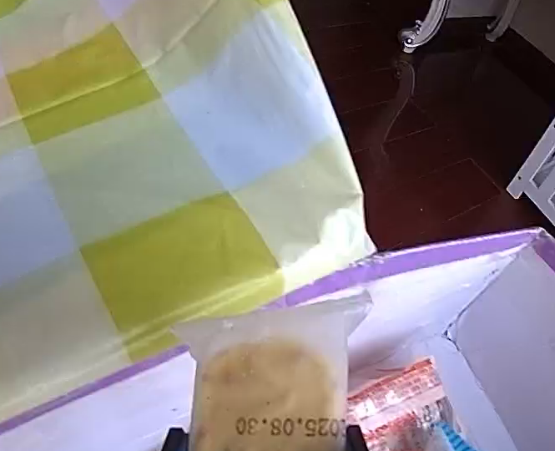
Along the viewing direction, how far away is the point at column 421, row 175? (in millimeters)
1129 millimeters
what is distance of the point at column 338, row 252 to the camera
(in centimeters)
18.1 centimeters
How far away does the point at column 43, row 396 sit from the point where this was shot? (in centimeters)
13.5 centimeters
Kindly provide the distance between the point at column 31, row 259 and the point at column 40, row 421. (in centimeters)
5.6 centimeters
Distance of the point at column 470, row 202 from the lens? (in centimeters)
110.8 centimeters
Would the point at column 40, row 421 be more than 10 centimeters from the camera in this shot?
Yes
